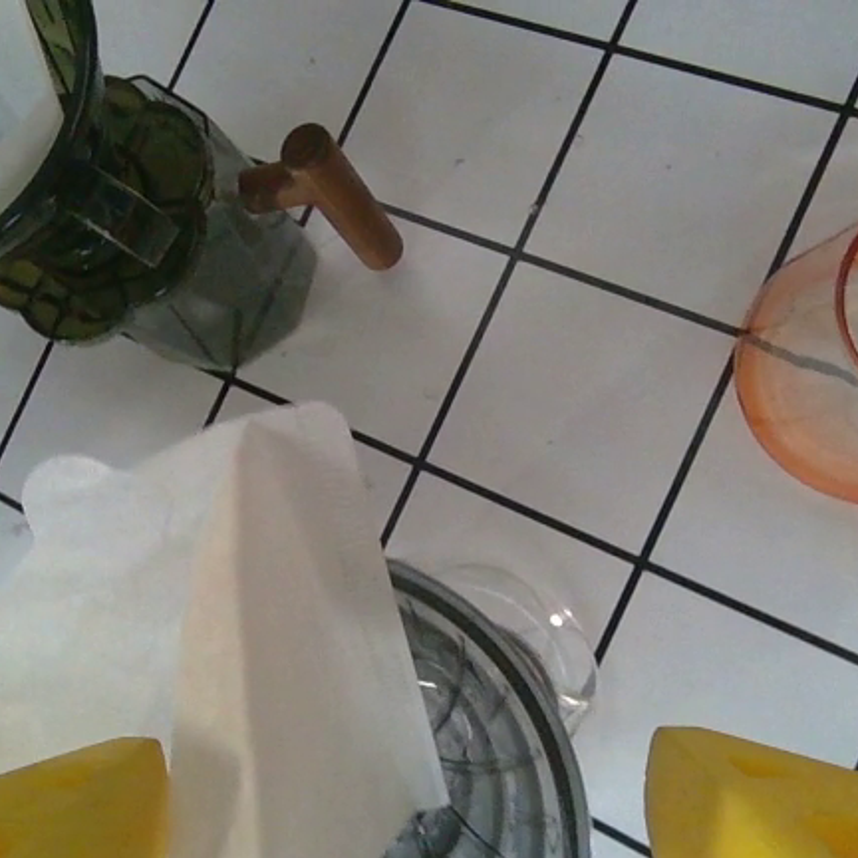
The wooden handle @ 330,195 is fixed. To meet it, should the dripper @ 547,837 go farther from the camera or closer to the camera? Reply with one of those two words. farther
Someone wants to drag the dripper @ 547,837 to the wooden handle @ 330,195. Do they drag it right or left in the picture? left
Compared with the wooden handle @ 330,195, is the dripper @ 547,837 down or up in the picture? down
